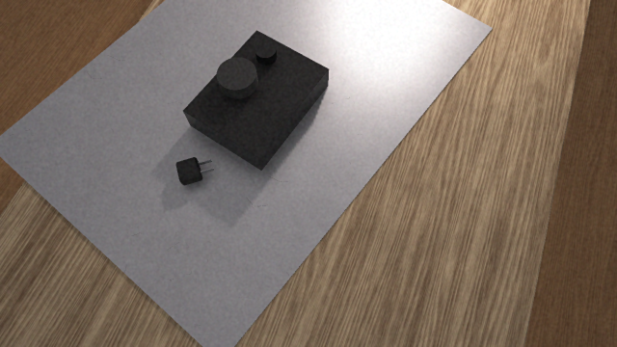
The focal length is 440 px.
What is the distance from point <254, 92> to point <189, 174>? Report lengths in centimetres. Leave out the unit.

13

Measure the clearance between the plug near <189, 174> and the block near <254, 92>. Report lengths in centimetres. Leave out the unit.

3

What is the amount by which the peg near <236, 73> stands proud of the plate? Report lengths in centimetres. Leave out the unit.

2

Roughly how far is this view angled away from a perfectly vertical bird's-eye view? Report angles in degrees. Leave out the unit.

24

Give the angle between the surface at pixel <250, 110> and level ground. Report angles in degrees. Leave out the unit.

0

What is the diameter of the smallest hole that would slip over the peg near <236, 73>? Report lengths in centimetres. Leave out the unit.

5

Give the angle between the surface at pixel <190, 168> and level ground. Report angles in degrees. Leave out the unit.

0

